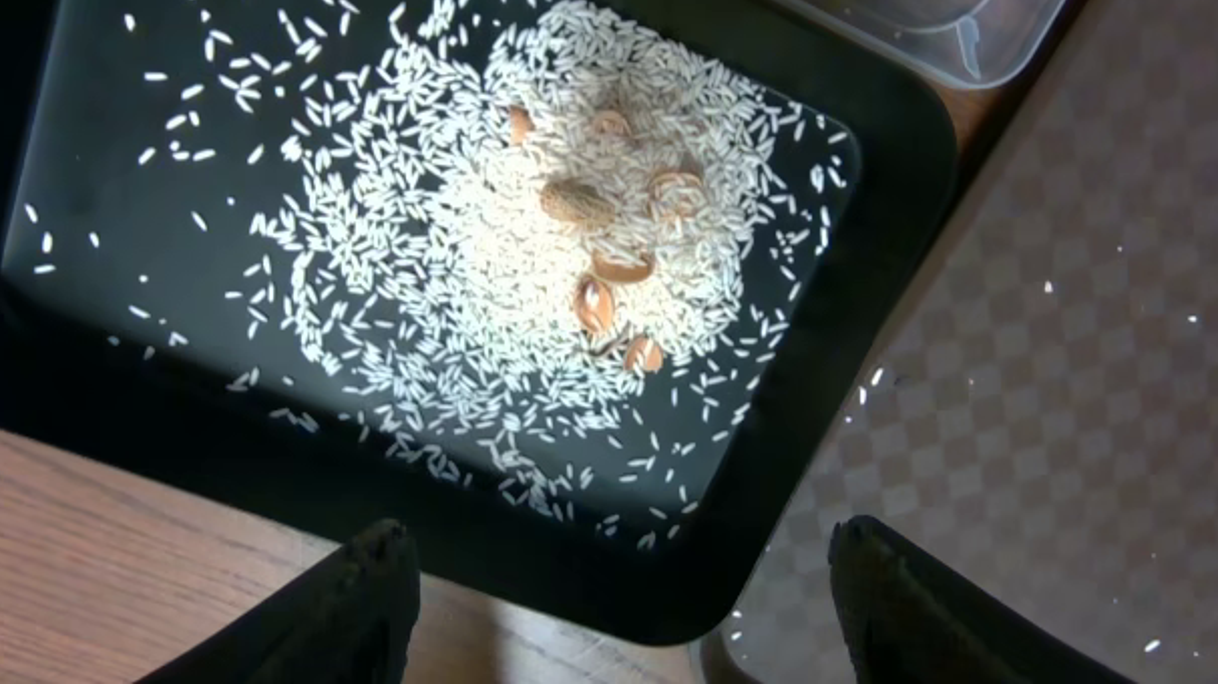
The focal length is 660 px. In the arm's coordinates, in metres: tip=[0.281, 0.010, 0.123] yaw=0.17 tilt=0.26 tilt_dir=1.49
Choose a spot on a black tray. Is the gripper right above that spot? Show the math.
Black tray: pixel (63, 395)
Where the gripper would land: (592, 347)
Offset right in the picture ≈ -0.162 m
Offset up in the picture ≈ -0.012 m
Picture right, in the arm's axes = (cos(yaw), sin(yaw)) = (cos(0.17), sin(0.17)) = (0.986, 0.169)
Picture up, in the arm's axes = (-sin(yaw), cos(yaw)) = (-0.169, 0.986)
Move = offset right × picture right + offset up × picture up = -0.162 × (0.986, 0.169) + (-0.012) × (-0.169, 0.986) = (-0.158, -0.039) m
Goal = tip + move = (0.281, 0.010) + (-0.158, -0.039) = (0.123, -0.029) m
Distance to move = √((-0.158)² + (-0.039)²) = 0.163 m
Lined up (within 0.02 m)? 0.163 ≥ 0.02, so no
